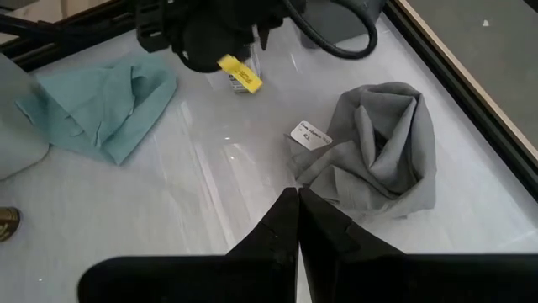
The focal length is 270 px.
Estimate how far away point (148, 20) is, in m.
0.279
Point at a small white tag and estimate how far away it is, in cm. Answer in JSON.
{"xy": [307, 135], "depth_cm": 36.9}
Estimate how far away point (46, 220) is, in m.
0.387
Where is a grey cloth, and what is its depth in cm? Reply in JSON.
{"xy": [371, 172], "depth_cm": 28.2}
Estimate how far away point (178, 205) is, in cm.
37.0
